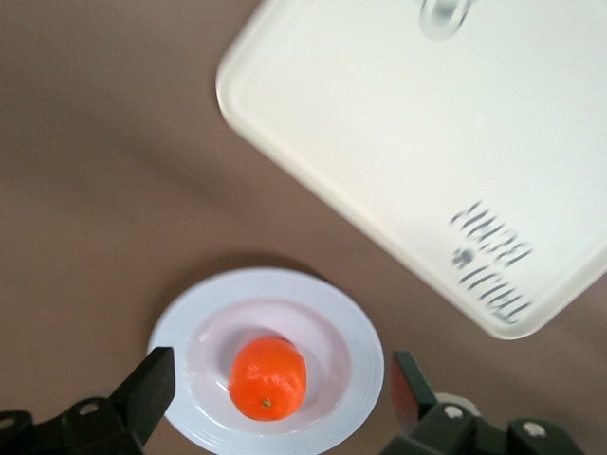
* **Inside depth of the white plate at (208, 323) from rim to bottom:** 17mm
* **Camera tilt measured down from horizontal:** 73 degrees
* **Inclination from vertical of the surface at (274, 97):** 89 degrees
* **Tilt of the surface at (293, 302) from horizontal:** 21 degrees
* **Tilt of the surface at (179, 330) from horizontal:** 12 degrees
